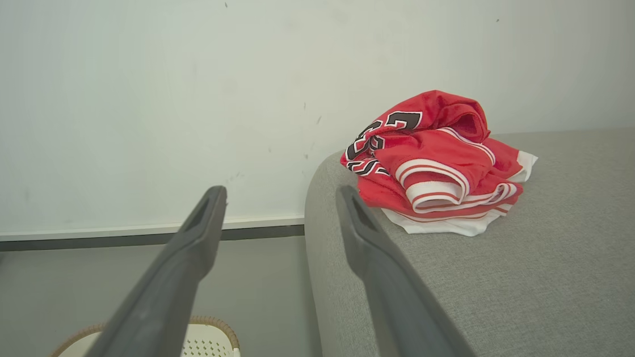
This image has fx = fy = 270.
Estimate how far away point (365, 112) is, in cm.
64.0
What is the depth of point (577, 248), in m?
0.248
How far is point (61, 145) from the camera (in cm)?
64.5
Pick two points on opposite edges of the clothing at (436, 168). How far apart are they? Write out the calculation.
Physical span ≈ 15.7 cm
Endpoints: (390, 219), (484, 117)
Span in pixels = √((484 - 390)² + (219 - 117)²) = 139 px
